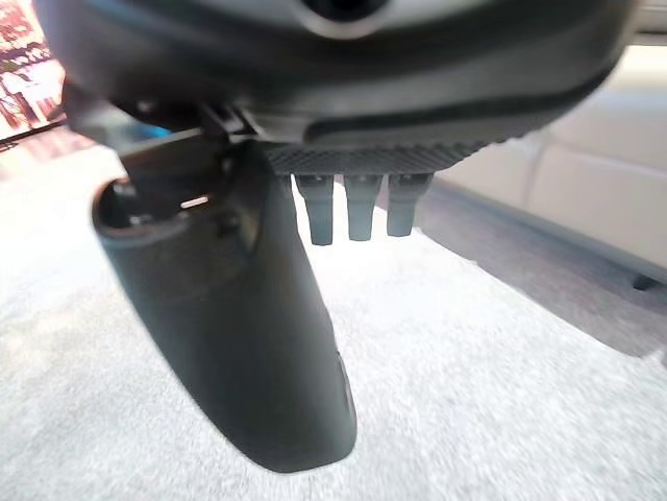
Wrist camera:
Measured from the camera, pixel (574, 147) is 19 inches away.
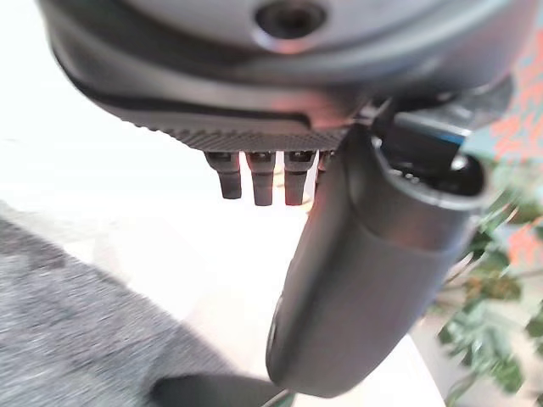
Measured from the camera, pixel (321, 364) is 3 inches away.
